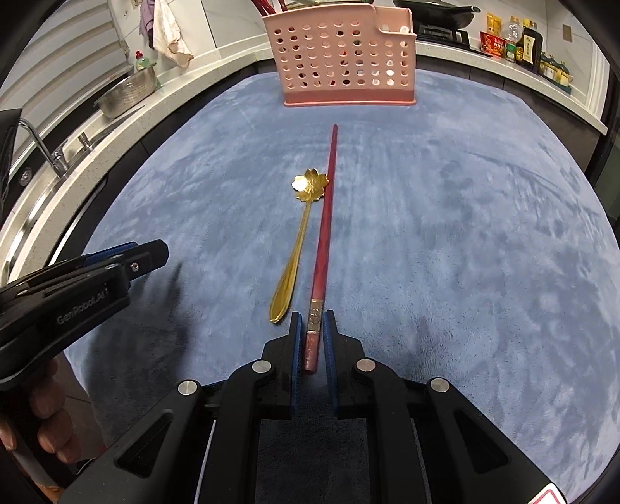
From where this photo was taken, how far away is the gold flower-bowl spoon at (300, 240)? I need it in millimetres.
Answer:
It's roughly 161 mm from the lens.
Next: the pink perforated utensil holder at (345, 62) or the blue mat at (465, 233), which is closer to the camera?
Answer:
The nearer one is the blue mat.
What depth does the camera see the point at (364, 326) at? I need it in millimetres.
Answer:
I'd say 124 mm.
What's the length of the vector from the red chopstick at (324, 229) to the blue mat at (465, 233)? I need it in millimetres.
Answer:
Just about 100 mm.
